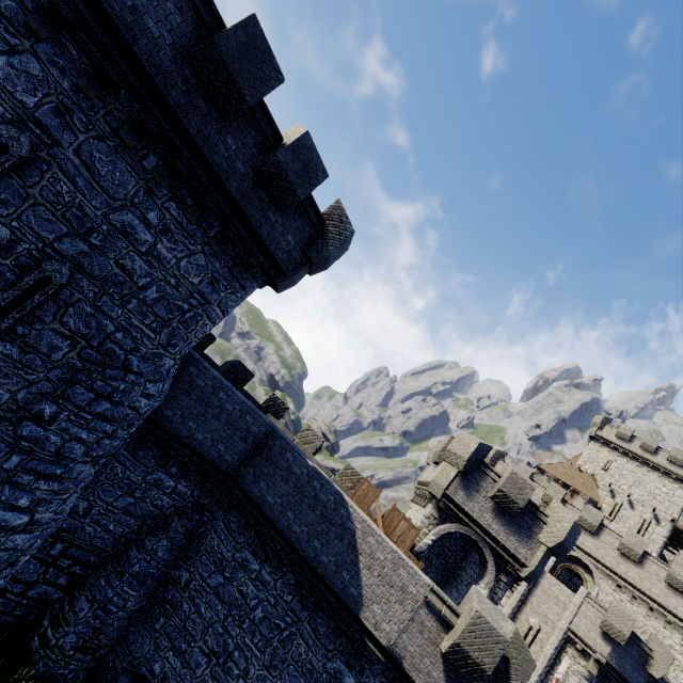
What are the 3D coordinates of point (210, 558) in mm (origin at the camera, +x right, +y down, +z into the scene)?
(-5156, 8565, 13469)

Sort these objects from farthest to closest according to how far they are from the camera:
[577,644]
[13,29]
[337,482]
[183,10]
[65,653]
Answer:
1. [577,644]
2. [337,482]
3. [65,653]
4. [183,10]
5. [13,29]

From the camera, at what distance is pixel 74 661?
446 inches

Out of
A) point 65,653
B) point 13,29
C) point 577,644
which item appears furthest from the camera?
point 577,644

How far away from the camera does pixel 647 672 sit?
72.8 feet

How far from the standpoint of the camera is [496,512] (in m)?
16.9

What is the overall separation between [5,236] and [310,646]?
15353 mm

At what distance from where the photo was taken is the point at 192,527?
13.7 metres

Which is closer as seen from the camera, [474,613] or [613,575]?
[474,613]

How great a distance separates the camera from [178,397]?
12.5m

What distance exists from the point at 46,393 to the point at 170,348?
117 inches

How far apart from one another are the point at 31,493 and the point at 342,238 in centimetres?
1084

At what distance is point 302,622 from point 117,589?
6.69 meters

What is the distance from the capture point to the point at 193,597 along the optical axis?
1303cm

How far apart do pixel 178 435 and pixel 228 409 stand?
77.6 inches

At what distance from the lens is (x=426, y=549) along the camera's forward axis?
16.6m

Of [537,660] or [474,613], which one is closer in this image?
[474,613]

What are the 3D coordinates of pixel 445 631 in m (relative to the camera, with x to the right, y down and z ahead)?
(3.65, 10.17, 11.98)

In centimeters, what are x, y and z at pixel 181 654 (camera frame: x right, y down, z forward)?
(-580, 1139, 1241)

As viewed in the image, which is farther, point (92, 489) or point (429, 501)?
point (429, 501)

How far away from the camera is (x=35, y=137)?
685cm

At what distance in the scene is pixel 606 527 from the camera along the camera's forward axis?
1141 inches

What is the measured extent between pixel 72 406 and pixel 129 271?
3.75 m
